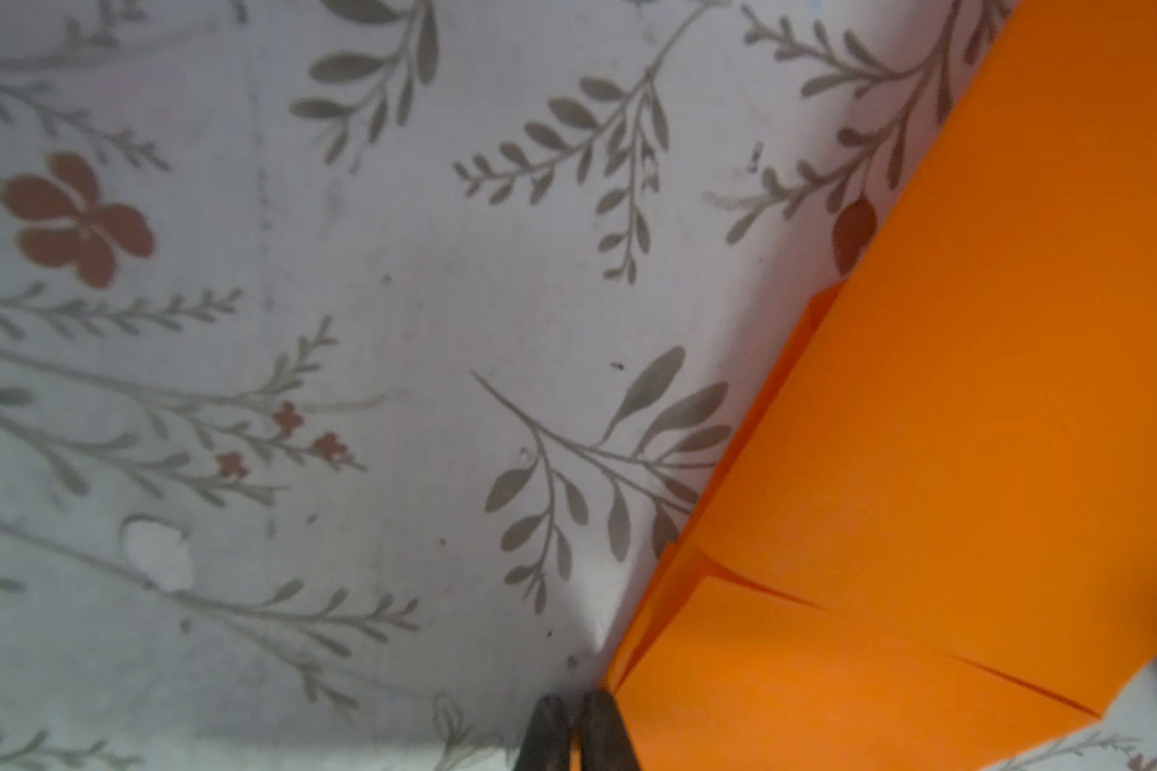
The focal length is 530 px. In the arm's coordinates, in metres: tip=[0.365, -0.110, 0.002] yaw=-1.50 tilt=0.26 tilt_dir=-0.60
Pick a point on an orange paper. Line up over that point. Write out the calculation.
Orange paper: pixel (1066, 412)
Where the gripper would land: (573, 714)
Offset right in the image ≈ 0.091 m
Offset up in the image ≈ 0.050 m
Image right, in the arm's axes = (cos(yaw), sin(yaw)) = (cos(-1.50), sin(-1.50)) = (0.071, -0.997)
Image up, in the arm's axes = (-sin(yaw), cos(yaw)) = (0.997, 0.071)
Move = offset right · image right + offset up · image up = 0.091 · (0.071, -0.997) + 0.050 · (0.997, 0.071) = (0.056, -0.087) m
Goal = tip + move = (0.365, -0.110) + (0.056, -0.087) = (0.421, -0.197) m
Length of the move = √(0.056² + (-0.087)²) = 0.103 m
Lined up before moving (within 0.02 m)? 0.103 ≥ 0.02, so no
